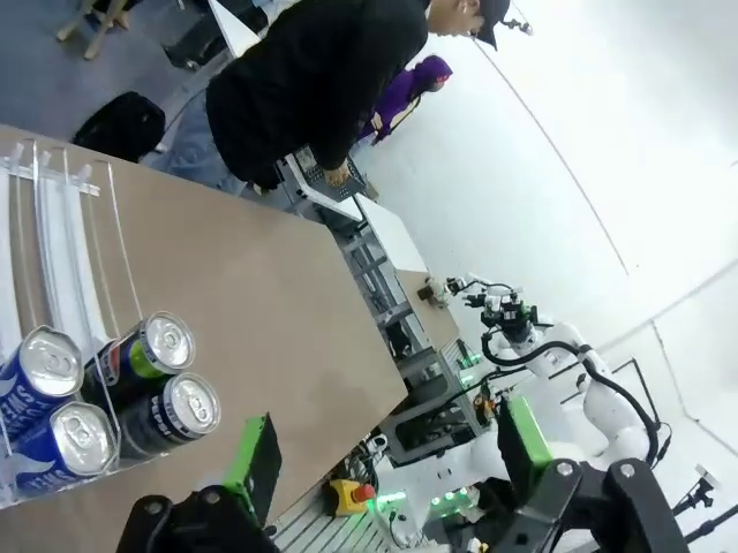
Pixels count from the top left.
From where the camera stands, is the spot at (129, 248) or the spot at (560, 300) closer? The spot at (129, 248).
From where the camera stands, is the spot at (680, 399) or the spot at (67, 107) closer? The spot at (67, 107).
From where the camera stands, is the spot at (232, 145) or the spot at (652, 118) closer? The spot at (232, 145).
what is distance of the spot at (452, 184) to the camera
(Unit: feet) 15.5 ft.
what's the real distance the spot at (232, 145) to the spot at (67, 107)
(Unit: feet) 3.8 ft.
